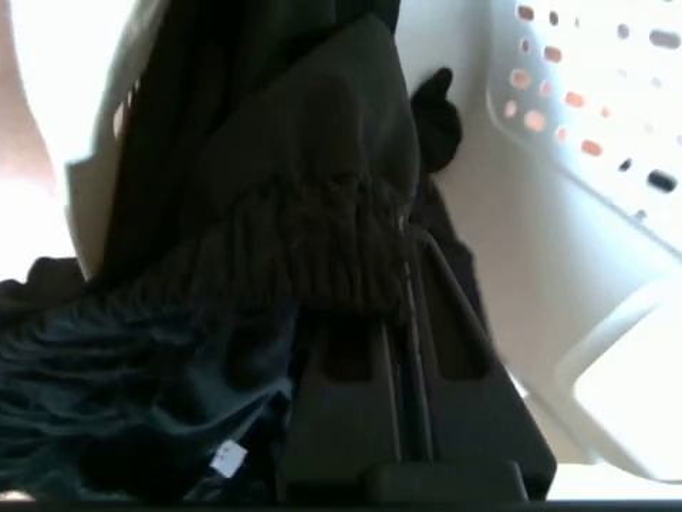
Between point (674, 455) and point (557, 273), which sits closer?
point (674, 455)

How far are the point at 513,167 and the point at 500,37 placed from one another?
0.408 ft

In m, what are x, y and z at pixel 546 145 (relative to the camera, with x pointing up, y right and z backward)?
(0.105, 0.197, -0.434)

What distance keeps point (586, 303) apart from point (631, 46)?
20.4cm

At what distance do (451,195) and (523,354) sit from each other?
19.0cm

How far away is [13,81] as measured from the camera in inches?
14.79

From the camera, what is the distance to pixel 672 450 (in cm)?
33.2

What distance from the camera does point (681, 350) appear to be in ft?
1.135

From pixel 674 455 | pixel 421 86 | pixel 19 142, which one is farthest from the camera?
pixel 421 86

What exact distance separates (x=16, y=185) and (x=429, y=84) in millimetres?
414

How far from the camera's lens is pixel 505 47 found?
44.1 cm

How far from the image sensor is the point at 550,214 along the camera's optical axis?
0.425m

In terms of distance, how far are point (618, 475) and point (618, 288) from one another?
14.4 cm

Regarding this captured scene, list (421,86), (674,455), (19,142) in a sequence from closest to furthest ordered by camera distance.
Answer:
(674,455), (19,142), (421,86)

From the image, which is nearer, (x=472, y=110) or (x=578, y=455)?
(x=578, y=455)

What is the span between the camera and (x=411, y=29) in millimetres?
445

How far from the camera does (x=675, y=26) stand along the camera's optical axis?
29.8cm

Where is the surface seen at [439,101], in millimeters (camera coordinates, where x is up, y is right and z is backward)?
(167, 108, -496)

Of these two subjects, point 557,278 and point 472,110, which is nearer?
point 557,278

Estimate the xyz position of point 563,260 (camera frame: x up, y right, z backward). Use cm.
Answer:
(-0.5, 20.1, -40.8)

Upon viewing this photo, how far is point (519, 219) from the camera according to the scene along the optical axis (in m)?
0.444

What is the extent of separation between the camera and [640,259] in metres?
0.366

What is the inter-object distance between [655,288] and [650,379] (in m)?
0.072
